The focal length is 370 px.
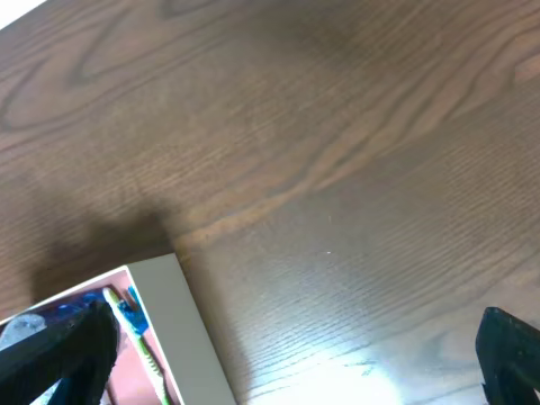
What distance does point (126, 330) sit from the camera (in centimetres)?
40.6

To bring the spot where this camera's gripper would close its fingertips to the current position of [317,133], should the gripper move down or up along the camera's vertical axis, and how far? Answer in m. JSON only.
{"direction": "up", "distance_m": 0.106}

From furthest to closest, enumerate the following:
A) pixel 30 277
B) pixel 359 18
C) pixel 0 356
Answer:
pixel 30 277 > pixel 359 18 > pixel 0 356

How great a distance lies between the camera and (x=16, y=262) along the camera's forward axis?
444 mm

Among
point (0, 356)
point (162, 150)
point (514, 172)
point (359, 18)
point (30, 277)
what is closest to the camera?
point (0, 356)

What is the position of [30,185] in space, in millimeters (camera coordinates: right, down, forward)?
(-278, -20, 444)

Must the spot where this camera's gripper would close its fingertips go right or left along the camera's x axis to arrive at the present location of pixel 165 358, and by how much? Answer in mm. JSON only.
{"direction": "left", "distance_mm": 93}

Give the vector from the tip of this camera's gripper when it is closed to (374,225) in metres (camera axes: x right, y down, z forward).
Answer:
(0.098, -0.011, 0.266)

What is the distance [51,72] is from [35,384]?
468 mm

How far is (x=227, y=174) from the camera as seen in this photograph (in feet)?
1.294

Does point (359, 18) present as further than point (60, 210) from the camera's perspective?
No

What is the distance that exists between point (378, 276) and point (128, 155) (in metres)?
0.300

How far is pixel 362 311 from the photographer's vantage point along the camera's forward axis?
1.180 ft

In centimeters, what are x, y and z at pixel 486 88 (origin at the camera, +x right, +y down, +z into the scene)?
(21.3, -11.2, 34.2)

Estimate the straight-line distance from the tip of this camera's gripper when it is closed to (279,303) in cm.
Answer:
29.2

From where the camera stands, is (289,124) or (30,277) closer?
(289,124)

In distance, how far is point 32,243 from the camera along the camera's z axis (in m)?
0.440

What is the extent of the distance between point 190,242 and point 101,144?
15.4 cm

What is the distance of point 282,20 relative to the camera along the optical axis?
15.26 inches

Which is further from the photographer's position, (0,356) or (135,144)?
(135,144)

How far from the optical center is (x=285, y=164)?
15.04 inches

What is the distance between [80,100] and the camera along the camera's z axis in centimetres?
43.5

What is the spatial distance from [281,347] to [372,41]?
0.329 m

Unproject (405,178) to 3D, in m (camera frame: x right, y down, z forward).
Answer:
(0.136, -0.024, 0.356)

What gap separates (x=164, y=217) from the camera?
1.338 ft

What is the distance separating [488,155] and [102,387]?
1.200 ft

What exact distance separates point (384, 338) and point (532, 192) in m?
0.201
